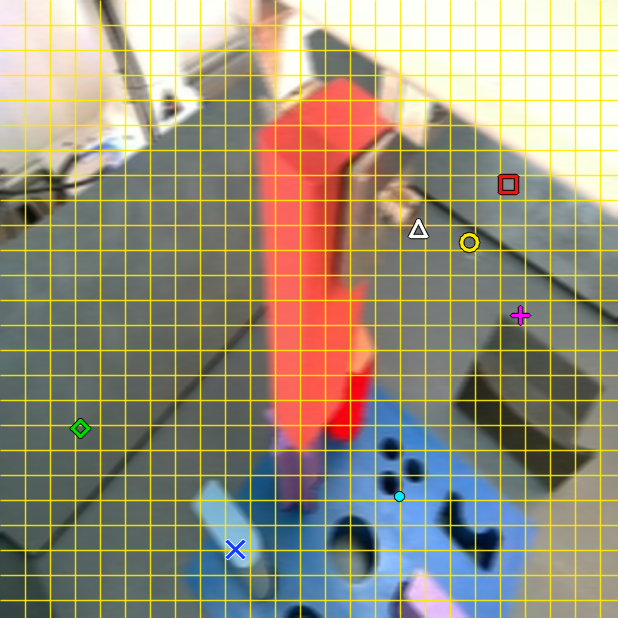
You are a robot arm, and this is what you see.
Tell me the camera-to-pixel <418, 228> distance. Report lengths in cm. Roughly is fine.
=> 60
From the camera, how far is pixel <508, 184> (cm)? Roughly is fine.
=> 56
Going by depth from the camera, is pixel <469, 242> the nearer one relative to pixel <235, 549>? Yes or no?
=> no
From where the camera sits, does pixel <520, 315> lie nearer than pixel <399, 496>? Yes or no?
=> no
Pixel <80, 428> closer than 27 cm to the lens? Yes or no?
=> no
